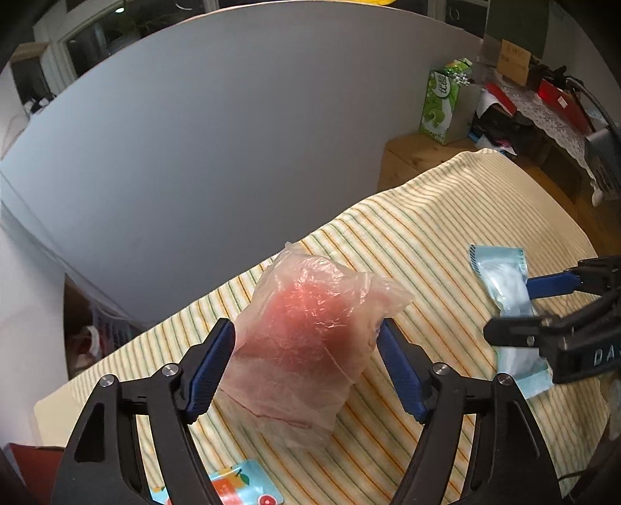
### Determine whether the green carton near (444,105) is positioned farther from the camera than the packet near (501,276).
yes

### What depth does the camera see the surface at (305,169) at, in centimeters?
57.2 centimeters

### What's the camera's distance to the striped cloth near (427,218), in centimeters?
19.1 centimeters

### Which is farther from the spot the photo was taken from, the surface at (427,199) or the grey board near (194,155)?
the grey board near (194,155)

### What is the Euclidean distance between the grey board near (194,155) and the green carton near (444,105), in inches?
28.8 inches

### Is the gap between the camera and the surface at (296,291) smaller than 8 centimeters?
no

